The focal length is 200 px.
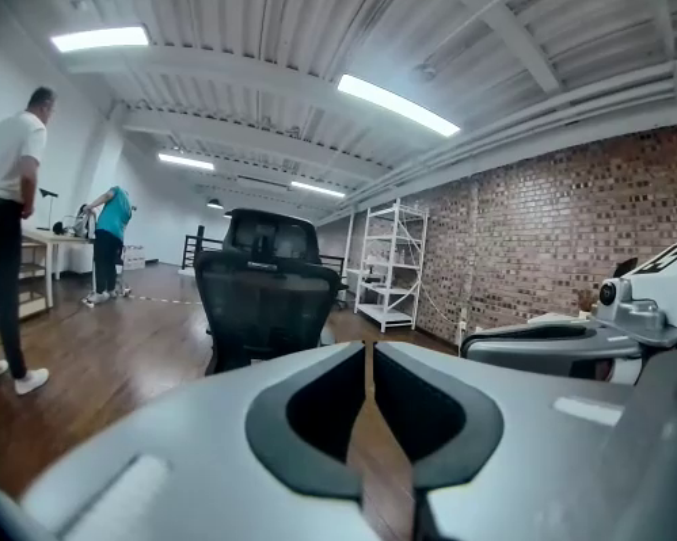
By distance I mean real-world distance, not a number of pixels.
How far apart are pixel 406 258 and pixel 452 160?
1.770m

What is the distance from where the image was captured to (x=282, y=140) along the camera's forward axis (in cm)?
316.0

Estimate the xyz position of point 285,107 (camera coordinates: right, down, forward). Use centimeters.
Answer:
(-84.7, -228.8, 240.0)

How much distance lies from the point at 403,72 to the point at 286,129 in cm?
220.5

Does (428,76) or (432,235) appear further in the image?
(432,235)

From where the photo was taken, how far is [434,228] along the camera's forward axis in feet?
9.613

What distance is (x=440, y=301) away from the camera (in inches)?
107.55

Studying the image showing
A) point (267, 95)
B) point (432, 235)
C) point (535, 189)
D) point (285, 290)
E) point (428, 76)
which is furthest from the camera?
point (432, 235)

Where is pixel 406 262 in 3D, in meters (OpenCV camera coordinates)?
(1.169, -0.129, 3.406)

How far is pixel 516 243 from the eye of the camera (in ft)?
5.534

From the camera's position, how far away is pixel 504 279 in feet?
5.982

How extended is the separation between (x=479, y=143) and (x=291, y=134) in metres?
3.020

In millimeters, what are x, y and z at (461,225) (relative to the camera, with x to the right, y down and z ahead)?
(1673, -588, 2414)

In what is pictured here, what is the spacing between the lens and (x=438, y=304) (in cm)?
276.0

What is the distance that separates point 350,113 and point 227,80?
4.645 feet

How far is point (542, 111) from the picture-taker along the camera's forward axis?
987 millimetres

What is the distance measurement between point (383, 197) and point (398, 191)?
0.558 meters

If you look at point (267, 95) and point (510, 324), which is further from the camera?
point (267, 95)

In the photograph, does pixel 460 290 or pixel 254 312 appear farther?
pixel 460 290

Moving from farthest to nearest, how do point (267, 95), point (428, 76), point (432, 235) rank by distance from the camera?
point (432, 235), point (267, 95), point (428, 76)

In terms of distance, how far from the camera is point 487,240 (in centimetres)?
203.5

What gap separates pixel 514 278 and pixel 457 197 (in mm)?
1419

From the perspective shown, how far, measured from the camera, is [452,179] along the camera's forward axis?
2553 millimetres
